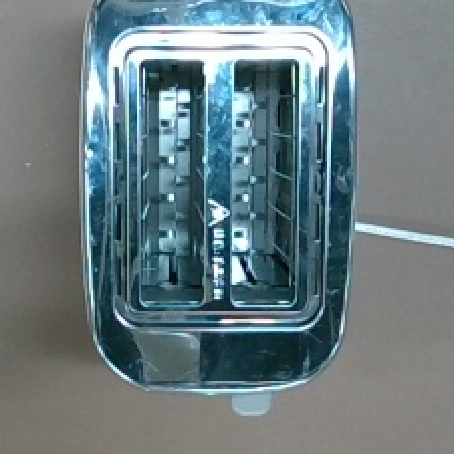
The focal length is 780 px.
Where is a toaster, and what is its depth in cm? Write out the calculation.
Location: (220, 192)
Edges: (81, 174), (356, 174)
Size in the image = 356 − 81 = 275 px
Real size ≈ 15.4 cm
Depth = focal length × real size / size in the image = 780 × 15.4 / 275 = 43.7 cm
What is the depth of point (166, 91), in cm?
45.7
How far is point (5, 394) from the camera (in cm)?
63.8
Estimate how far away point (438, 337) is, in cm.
63.4
